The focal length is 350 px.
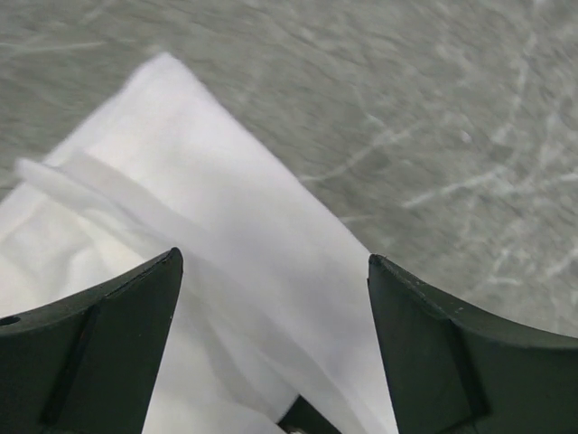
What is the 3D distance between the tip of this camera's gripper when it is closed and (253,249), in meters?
0.065

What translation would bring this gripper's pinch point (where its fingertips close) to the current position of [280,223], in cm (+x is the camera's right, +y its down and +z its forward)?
(0.1, -1.5, 6.7)

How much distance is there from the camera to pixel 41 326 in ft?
0.233

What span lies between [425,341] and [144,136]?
0.178 m

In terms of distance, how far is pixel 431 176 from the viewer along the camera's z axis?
0.235 m

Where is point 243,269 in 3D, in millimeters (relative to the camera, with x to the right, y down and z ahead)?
(-26, 30, 212)

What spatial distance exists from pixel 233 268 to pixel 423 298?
135 mm

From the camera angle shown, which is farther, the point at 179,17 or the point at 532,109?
the point at 532,109

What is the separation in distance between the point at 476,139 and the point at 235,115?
0.164 m

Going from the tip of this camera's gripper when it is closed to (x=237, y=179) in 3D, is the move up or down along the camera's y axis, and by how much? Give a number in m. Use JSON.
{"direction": "up", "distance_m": 0.041}

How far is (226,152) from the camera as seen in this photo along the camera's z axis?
0.208 metres

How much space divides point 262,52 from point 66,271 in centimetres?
16.8

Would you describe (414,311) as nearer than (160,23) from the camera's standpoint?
Yes

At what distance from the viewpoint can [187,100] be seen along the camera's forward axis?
20.3 cm

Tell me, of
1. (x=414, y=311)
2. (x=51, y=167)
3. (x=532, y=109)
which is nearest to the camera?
(x=414, y=311)

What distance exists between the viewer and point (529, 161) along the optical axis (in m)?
0.251

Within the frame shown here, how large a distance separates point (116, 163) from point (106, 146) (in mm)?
10

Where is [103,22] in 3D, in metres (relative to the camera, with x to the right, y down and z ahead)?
(-0.102, -0.109, 0.194)

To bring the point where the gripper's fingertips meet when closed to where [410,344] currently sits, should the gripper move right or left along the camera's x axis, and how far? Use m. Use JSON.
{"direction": "right", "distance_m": 0.040}

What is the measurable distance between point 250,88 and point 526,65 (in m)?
0.198

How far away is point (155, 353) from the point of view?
0.401 feet

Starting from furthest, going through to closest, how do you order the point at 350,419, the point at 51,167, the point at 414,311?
1. the point at 350,419
2. the point at 51,167
3. the point at 414,311

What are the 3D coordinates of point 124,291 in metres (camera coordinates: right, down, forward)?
(-0.046, 0.020, 0.099)

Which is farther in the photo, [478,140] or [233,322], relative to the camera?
[478,140]

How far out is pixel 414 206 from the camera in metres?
0.233

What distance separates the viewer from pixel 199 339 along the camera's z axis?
205mm

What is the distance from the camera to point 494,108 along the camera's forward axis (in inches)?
9.61
